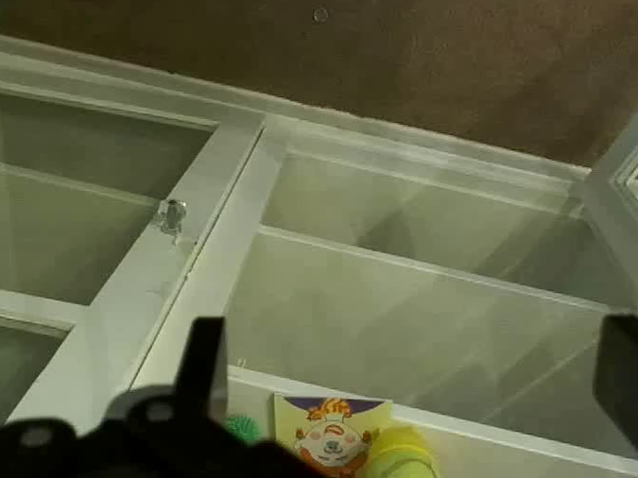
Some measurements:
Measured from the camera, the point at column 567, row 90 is one hundred thirteen centimetres away.
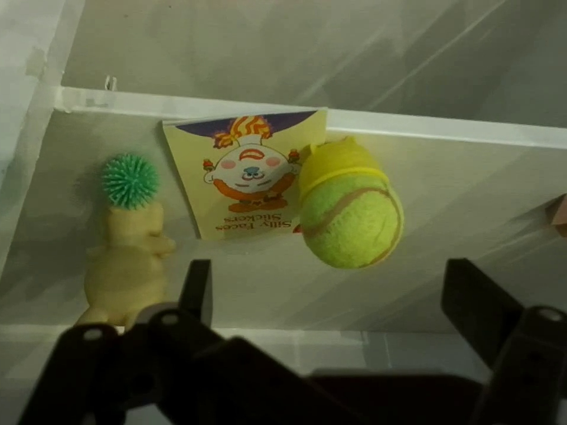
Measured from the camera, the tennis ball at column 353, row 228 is twenty-five centimetres away.
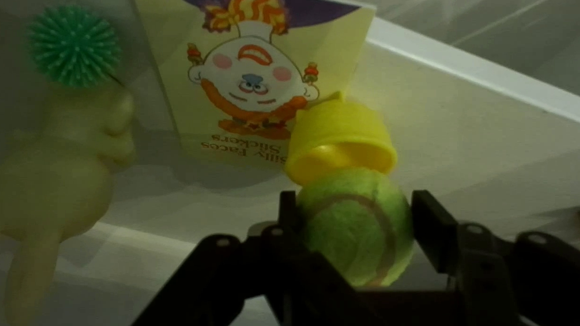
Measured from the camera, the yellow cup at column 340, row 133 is sixteen centimetres away.
